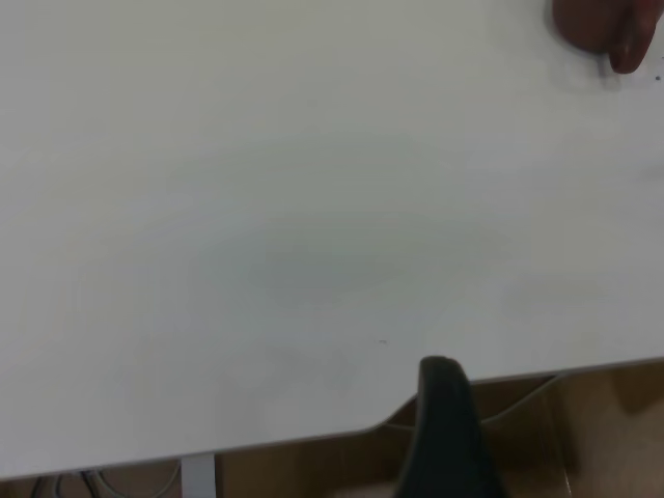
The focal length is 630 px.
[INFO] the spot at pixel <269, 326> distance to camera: 45.3 cm
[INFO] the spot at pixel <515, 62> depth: 53.5 cm
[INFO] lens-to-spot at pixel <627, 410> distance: 121.5 cm
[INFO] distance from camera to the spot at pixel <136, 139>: 51.2 cm
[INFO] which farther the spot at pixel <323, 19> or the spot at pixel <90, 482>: the spot at pixel <90, 482>
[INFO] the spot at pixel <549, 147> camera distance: 50.4 cm
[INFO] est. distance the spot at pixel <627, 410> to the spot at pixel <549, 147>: 89.0 cm
